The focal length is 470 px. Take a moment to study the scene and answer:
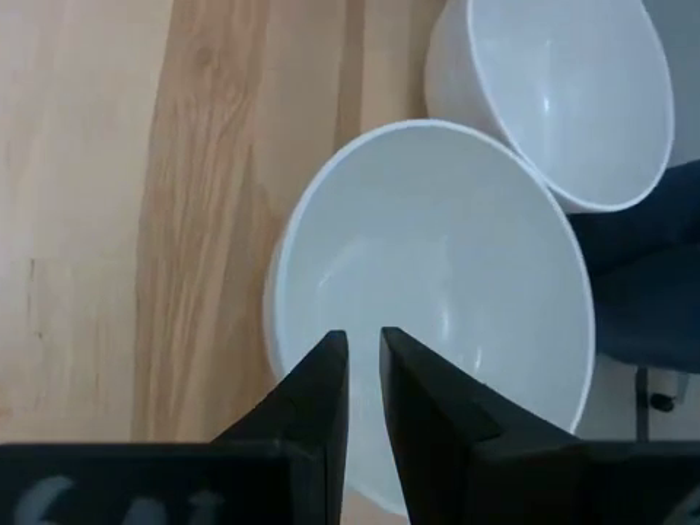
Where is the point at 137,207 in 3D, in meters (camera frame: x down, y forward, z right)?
(-0.023, 0.196, -0.091)

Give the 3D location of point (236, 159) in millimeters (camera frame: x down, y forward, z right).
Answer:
(-49, 221, -54)

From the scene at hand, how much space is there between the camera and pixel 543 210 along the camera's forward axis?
219 mm

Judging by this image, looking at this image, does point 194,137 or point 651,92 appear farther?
point 651,92

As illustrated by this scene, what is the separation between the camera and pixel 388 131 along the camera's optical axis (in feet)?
0.606

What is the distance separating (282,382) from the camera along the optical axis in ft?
0.249

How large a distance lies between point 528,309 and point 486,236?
0.136 ft

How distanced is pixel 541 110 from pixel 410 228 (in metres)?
0.127

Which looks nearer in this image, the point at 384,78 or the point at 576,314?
the point at 576,314

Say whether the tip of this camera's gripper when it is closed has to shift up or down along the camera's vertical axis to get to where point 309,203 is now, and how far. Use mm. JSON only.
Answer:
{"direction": "up", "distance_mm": 41}

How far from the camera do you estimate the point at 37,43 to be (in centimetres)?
18.5

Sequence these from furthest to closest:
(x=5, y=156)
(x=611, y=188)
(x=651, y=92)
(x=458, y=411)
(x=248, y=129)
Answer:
(x=651, y=92) > (x=611, y=188) > (x=248, y=129) > (x=5, y=156) > (x=458, y=411)

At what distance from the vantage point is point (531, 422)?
64 millimetres

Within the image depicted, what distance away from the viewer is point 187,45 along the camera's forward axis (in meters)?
0.216

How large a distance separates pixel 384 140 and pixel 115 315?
12.9cm

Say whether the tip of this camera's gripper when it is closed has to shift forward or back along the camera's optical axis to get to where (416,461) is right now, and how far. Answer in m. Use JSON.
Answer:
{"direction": "back", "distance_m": 0.031}

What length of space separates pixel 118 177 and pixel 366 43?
158 mm

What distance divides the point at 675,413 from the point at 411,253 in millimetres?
1583

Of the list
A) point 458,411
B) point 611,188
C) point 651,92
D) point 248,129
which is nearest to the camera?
point 458,411

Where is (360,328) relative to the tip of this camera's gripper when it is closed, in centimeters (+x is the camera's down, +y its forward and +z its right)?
(1.3, 13.1, 0.3)

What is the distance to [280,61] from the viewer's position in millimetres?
240

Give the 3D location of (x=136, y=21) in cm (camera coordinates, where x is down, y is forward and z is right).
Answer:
(-10.9, 20.6, -9.6)

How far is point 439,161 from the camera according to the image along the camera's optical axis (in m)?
0.212

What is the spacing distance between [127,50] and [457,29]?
14.9 cm

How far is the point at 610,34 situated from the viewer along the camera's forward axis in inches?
11.07

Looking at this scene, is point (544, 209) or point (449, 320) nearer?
point (544, 209)

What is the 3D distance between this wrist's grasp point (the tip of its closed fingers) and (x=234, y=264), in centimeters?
11.9
